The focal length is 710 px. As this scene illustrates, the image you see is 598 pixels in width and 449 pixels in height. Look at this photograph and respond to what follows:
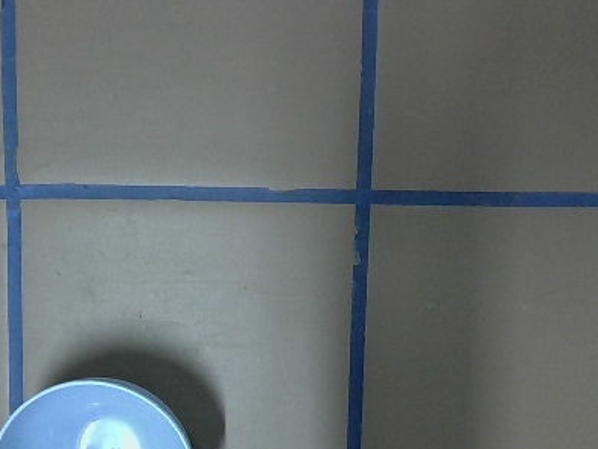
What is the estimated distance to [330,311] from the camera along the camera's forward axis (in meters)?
0.48

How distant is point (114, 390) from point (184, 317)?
0.07m

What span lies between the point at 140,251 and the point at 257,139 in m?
0.11

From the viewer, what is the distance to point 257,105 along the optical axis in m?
0.47

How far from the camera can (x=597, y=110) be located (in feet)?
1.56

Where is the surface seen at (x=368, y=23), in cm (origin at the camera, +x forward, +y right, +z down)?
(46.8, 4.5, -13.1)

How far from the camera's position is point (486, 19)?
1.541 feet

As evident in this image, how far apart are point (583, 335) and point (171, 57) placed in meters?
0.33

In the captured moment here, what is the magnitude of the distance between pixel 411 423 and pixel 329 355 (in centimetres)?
7.5

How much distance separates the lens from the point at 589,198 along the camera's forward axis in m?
0.48

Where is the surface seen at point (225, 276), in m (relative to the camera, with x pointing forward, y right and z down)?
(0.481, -0.050, 0.036)

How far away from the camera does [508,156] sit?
478 mm

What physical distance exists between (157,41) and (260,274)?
0.559 ft

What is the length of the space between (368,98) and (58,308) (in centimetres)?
25.6

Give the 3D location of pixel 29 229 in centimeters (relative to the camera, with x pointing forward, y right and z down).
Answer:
(47.5, -18.6, 0.3)

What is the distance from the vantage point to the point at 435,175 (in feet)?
1.57

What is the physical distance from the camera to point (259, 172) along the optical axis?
475 millimetres

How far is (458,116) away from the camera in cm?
47.5
